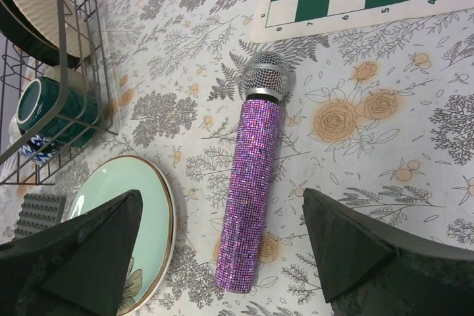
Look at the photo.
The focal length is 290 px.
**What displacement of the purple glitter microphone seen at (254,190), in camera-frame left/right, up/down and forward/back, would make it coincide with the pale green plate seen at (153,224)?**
11.5 centimetres left, 5.0 centimetres down, 8.5 centimetres forward

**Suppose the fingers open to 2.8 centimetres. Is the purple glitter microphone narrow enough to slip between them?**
No

